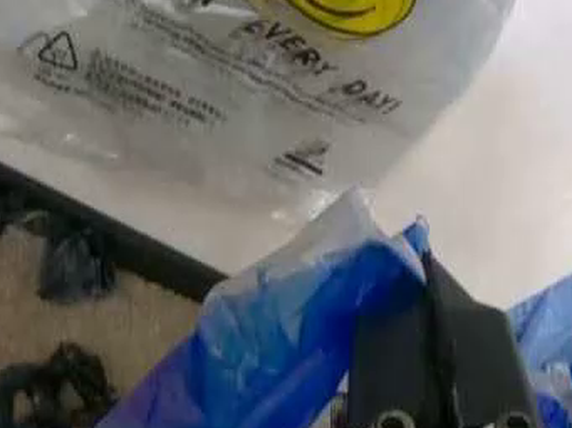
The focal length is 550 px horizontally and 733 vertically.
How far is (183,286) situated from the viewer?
60.9 centimetres

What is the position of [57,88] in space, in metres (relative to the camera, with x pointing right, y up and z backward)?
(-0.120, 0.049, -0.323)

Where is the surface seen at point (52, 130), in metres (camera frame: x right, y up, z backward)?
(-0.130, 0.034, -0.339)

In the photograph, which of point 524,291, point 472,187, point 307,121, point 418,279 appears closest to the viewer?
point 418,279

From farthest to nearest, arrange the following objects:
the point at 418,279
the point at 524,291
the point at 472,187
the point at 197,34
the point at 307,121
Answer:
the point at 524,291 → the point at 472,187 → the point at 307,121 → the point at 197,34 → the point at 418,279

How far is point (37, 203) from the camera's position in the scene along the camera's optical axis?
50.7 cm

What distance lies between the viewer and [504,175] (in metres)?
0.496

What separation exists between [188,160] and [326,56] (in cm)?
10.5

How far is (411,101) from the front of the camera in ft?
1.305

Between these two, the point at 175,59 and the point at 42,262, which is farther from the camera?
the point at 42,262

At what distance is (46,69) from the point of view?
316 millimetres

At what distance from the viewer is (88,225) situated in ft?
1.752

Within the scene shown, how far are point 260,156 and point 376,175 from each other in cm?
10.6

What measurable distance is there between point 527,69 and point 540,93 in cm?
2.7

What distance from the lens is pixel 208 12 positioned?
31.2cm

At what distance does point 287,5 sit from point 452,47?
123 mm

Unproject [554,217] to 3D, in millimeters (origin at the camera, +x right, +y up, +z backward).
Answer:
(282, -1, -542)

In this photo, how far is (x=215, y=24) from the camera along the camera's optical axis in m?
0.318

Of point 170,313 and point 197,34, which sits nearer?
point 197,34

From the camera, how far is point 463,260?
0.594 metres

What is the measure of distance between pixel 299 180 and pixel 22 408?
0.886ft

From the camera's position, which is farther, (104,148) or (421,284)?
(104,148)

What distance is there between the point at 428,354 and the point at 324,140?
1.001 ft
